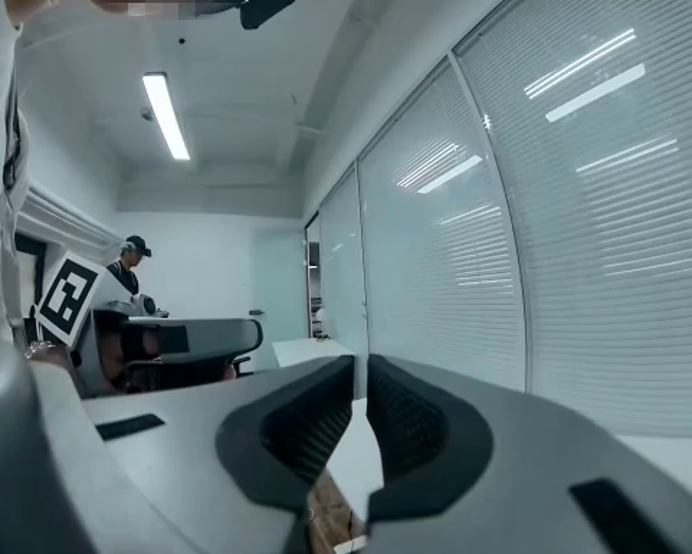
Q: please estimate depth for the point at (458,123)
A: about 74.1cm
